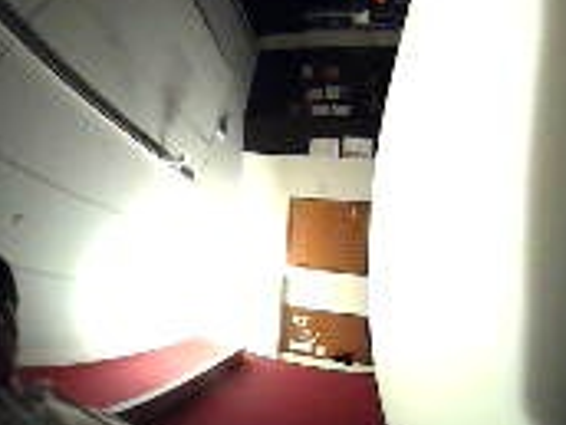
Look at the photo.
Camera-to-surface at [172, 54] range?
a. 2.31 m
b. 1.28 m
a
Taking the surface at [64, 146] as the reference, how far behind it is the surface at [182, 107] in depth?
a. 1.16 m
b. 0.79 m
a
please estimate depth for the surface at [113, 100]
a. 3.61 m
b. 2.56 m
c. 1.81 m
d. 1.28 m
c
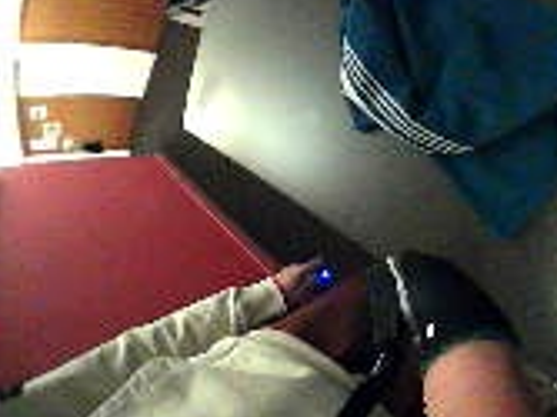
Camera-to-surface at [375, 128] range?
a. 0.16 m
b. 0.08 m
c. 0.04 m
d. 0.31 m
d
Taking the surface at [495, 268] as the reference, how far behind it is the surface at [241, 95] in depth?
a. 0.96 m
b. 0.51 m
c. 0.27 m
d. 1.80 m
c
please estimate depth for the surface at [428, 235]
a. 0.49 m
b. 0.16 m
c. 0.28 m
c
